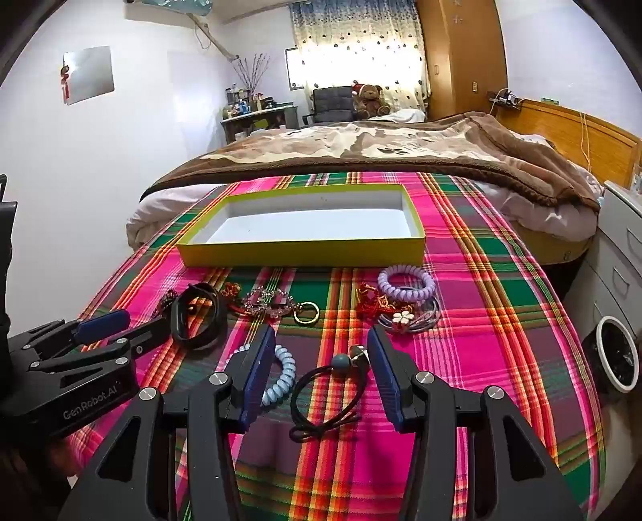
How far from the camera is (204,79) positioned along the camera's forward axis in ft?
5.521

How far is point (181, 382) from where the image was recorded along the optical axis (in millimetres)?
155

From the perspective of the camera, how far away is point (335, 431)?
0.402 ft

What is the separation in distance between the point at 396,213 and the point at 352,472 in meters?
0.305

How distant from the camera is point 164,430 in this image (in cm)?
5.4

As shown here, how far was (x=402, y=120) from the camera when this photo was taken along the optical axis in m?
1.946

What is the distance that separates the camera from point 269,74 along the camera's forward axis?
210.5 centimetres

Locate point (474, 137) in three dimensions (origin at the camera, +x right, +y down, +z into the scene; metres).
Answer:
(0.943, -0.802, 1.122)

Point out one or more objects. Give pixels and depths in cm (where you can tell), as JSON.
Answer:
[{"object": "round bin", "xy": [614, 352]}, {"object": "red knot charm", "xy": [376, 306], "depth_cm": 18.9}, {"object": "grey bead", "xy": [341, 362], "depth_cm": 15.2}, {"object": "pale blue coil tie", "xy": [283, 374]}, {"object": "lilac coil tie", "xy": [405, 280]}, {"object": "crystal keychain", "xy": [269, 300], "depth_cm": 21.2}]

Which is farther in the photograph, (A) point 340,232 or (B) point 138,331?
(A) point 340,232

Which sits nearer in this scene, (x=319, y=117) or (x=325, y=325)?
(x=325, y=325)

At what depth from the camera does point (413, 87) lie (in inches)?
75.76

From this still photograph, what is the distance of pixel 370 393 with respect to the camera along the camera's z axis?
140mm

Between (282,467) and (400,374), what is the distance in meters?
0.094

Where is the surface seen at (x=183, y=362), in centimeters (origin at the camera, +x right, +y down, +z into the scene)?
(-11.1, 7.7, 17.1)

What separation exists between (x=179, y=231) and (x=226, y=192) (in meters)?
0.159

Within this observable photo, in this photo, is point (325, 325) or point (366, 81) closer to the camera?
point (325, 325)

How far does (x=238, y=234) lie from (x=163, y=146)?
1.767m
